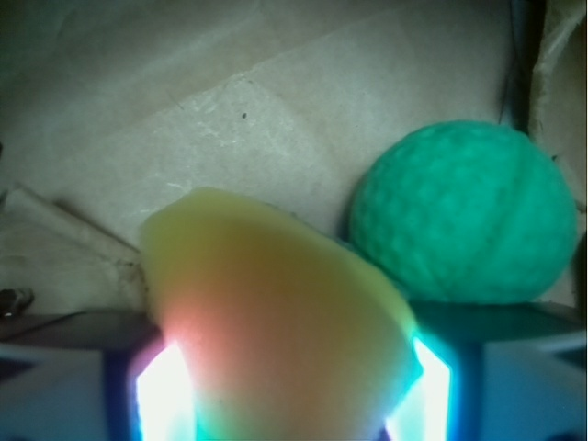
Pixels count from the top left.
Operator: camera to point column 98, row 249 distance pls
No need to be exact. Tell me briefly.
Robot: It's roughly 0.06 m from the lens.
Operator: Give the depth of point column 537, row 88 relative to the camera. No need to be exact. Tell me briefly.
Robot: Its depth is about 0.06 m.
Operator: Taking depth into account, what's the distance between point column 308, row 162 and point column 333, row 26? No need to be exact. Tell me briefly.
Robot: I get 0.03 m.
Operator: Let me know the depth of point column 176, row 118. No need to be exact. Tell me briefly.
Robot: 0.07 m from the camera.
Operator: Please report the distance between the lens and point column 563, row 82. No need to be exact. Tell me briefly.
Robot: 0.07 m, roughly.
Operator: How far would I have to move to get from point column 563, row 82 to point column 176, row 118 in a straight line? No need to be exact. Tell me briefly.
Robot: roughly 0.10 m
